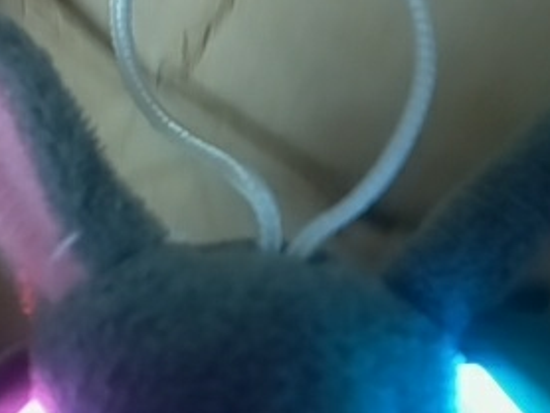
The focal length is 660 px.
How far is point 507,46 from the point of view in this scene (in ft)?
0.47

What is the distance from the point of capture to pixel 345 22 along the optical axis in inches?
5.91

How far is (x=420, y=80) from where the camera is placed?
15.0 centimetres

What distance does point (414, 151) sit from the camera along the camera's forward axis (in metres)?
0.15

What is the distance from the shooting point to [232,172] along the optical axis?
0.521ft

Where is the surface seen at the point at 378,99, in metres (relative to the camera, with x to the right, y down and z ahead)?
(0.024, -0.025, 0.153)

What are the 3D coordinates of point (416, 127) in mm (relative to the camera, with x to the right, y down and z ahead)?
(33, -18, 153)

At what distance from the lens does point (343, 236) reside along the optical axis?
165 millimetres

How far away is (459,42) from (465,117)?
0.02 metres

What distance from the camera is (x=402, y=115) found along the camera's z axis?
0.15m

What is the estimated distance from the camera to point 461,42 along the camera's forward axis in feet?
0.48

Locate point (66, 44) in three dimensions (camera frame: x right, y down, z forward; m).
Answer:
(-0.051, -0.040, 0.156)

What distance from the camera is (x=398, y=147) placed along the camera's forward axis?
0.498 ft
